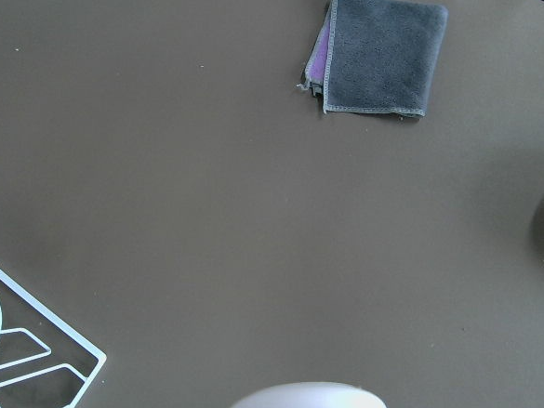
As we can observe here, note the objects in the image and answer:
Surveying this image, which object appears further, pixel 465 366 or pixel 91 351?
pixel 91 351

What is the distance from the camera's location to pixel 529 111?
0.435 m

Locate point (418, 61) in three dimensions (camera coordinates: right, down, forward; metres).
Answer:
(0.151, -0.147, 0.442)

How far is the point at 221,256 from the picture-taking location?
1.484 ft

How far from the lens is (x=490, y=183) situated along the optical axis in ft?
1.414

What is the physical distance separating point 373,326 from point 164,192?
10.19 inches

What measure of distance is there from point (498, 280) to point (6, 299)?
1.696 feet

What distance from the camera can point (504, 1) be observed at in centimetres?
45.0

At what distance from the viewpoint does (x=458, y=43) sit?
1.479ft

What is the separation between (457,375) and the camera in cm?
41.2

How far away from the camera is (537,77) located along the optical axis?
438 mm

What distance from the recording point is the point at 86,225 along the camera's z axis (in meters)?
0.474

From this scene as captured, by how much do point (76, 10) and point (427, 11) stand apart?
40.1 cm

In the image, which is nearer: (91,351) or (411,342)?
(411,342)

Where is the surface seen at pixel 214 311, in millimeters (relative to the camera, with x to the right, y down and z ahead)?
(-60, 112, 446)

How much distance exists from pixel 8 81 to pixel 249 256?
357mm

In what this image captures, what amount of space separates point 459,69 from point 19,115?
1.626 feet

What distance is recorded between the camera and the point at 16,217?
19.07 inches

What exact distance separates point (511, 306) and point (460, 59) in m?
0.255

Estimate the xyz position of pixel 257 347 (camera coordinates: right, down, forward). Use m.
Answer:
(-0.015, 0.145, 0.436)
